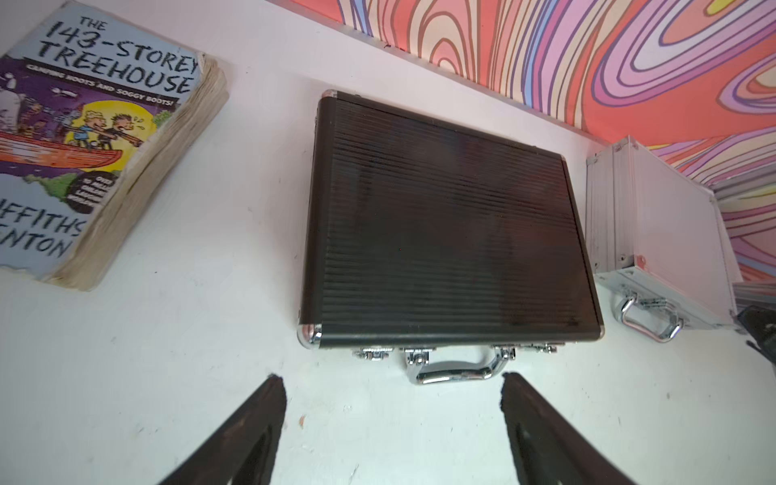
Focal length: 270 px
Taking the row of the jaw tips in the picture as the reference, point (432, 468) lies below it.
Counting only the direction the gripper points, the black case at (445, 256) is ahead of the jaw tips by 5.6 inches.
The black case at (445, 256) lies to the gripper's right.
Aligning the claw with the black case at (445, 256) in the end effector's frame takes 1.9 inches right and 1.2 inches down.
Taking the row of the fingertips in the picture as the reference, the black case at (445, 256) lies above it.
